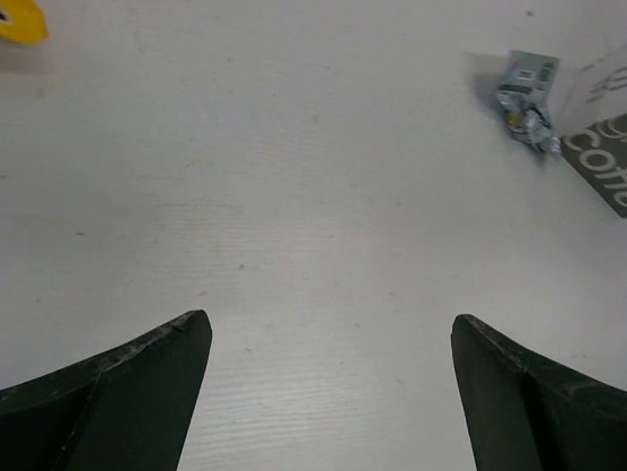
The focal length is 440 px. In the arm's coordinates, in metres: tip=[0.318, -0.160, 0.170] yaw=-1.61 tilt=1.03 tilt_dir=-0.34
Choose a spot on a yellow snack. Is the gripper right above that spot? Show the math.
Yellow snack: at (18, 19)
Spot straight below the gripper: (231, 315)
Error right in the image: about -0.117 m
Error up in the image: about 0.150 m
Image right, in the arm's axes = (cos(yaw), sin(yaw)) = (cos(-1.61), sin(-1.61)) = (-0.039, -0.999)
Image up, in the arm's axes = (-sin(yaw), cos(yaw)) = (0.999, -0.039)
Move = error right * image right + error up * image up = -0.117 * (-0.039, -0.999) + 0.150 * (0.999, -0.039) = (0.154, 0.111) m
New position = tip + move = (0.318, -0.160) + (0.154, 0.111) = (0.472, -0.049) m
Length of the move = sqrt(0.154^2 + 0.111^2) = 0.190 m
Lined up (within 0.02 m)? 0.190 >= 0.02, so no
